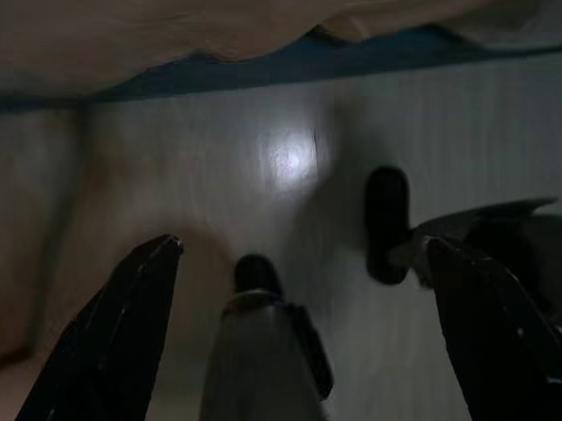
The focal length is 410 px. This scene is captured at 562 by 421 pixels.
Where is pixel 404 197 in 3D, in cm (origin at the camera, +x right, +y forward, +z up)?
(18.8, 62.4, 1.9)

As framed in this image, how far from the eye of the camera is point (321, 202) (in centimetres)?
63.8

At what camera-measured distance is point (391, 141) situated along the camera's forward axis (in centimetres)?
63.7

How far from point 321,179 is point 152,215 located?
0.863 feet

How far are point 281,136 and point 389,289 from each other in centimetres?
29.9

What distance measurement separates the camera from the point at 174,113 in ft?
1.956

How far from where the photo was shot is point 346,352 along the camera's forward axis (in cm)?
66.5

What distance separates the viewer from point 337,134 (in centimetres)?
63.0

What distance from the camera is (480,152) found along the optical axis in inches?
25.81

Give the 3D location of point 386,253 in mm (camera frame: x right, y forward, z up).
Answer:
(157, 614, -64)

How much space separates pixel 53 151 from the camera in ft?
1.931

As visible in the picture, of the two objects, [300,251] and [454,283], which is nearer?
[454,283]

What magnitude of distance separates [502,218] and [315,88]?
0.358 meters

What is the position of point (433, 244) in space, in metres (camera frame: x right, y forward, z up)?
(0.040, 0.109, -0.009)

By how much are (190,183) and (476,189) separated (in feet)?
1.483

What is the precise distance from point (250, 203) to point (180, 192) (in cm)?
10.7

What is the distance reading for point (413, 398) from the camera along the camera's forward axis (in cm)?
67.5

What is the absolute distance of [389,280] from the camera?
2.079 ft

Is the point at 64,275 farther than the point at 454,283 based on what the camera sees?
Yes

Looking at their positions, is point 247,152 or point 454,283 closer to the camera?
point 454,283

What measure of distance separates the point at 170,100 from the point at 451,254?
22.02 inches
